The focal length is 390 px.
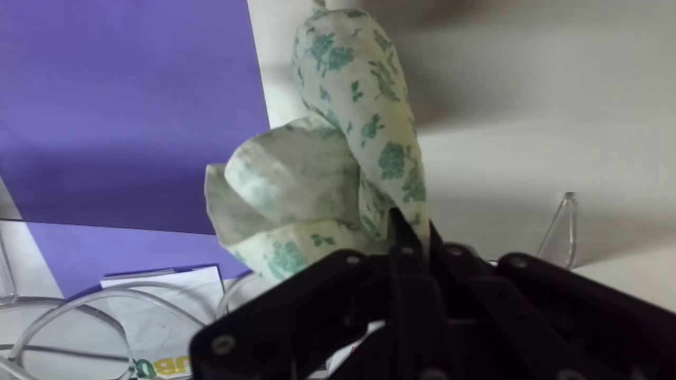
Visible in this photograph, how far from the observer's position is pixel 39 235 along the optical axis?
1.304ft

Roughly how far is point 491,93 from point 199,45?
0.280m

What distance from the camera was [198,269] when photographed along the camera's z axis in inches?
16.92

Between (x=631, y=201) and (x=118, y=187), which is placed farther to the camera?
(x=631, y=201)

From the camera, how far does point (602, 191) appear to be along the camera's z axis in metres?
0.452

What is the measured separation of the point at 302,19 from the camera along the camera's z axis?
1.107 ft

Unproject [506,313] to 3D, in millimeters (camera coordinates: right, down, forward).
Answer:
(39, 28, 91)

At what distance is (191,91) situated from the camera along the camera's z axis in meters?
0.354

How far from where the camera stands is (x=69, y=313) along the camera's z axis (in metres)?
0.439

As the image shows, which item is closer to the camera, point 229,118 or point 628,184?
point 229,118

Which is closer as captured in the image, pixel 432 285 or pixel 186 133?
pixel 432 285

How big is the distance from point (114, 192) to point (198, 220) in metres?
0.084

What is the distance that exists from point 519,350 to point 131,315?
1.534 feet

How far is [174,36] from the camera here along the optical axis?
33.3 cm

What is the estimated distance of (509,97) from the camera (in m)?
0.391

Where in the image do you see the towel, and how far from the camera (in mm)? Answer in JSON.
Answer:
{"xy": [364, 94], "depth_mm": 165}

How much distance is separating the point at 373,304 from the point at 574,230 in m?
0.434

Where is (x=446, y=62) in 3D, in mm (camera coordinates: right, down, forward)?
(101, -123, 368)
